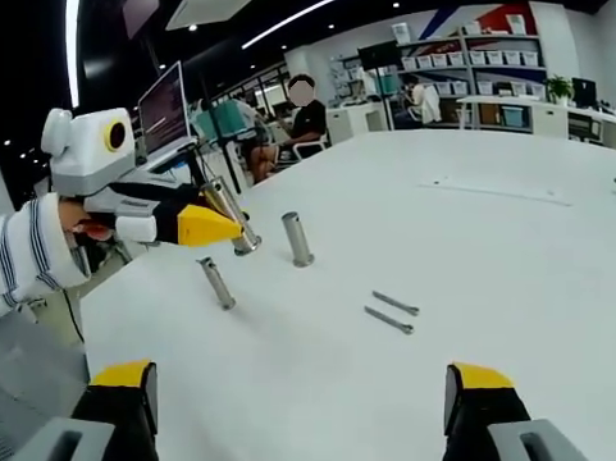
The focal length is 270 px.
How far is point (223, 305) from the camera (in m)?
0.296
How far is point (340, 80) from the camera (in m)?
5.166
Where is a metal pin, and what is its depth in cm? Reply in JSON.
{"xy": [302, 258], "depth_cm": 32.2}
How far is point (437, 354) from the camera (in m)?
0.168
